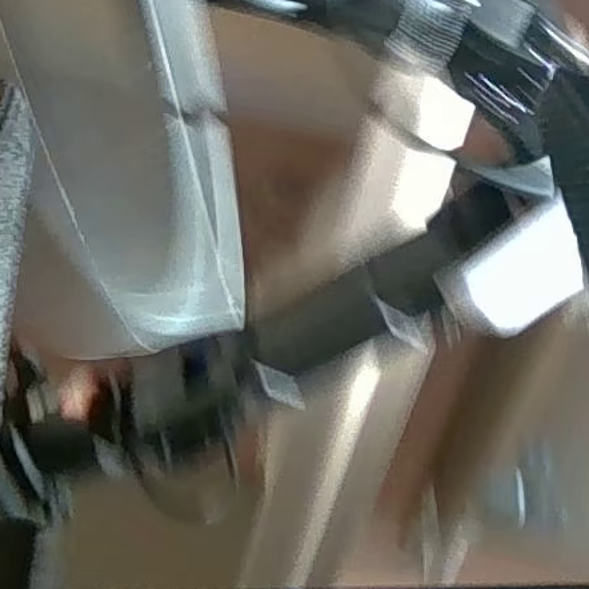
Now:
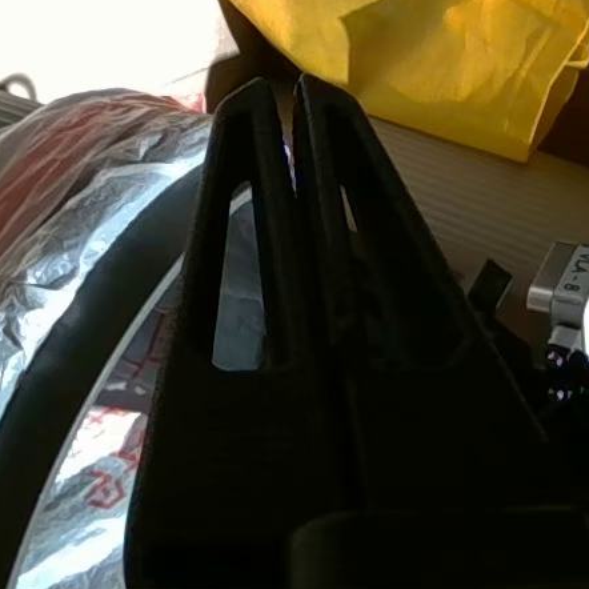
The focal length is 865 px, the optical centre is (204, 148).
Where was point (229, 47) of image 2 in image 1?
out of view
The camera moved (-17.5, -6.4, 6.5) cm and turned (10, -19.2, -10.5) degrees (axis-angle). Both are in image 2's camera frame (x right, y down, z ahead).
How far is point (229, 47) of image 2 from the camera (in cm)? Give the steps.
Same point in image 1: out of view, so can't triangulate
Depth by eye ~ 91.6 cm
